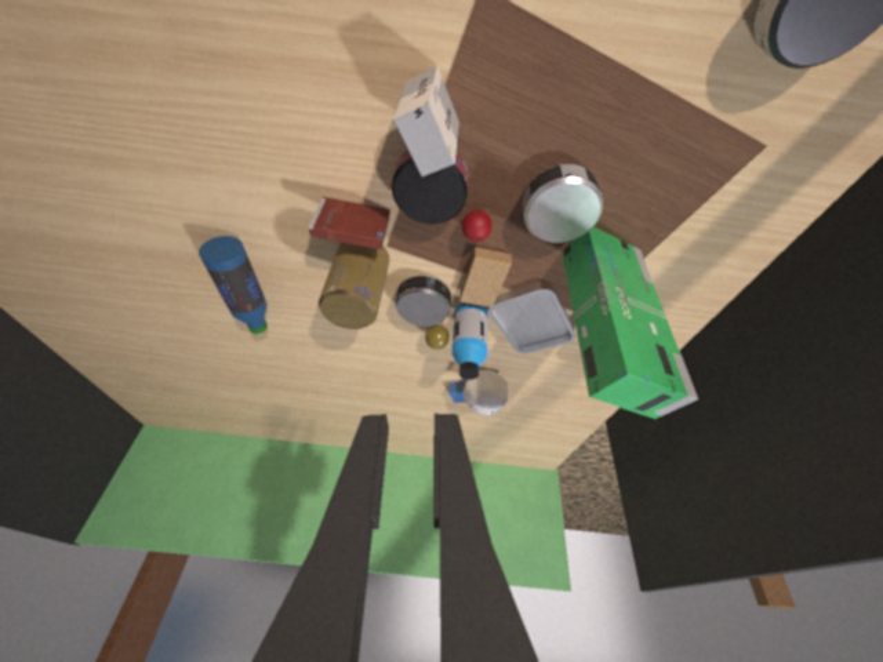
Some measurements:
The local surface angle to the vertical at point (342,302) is 90°.
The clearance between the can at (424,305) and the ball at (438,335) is 2 centimetres.
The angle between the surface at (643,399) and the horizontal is 0°.
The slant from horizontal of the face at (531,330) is 0°.
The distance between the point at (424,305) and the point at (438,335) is 8 centimetres.
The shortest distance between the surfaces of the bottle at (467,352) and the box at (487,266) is 2 centimetres.
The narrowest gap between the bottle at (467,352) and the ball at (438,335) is 2 centimetres.
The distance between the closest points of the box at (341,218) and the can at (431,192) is 3 centimetres.
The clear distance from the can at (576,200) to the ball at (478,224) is 4 centimetres.
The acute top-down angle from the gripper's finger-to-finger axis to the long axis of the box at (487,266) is 79°.
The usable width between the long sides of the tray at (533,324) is 9 centimetres.
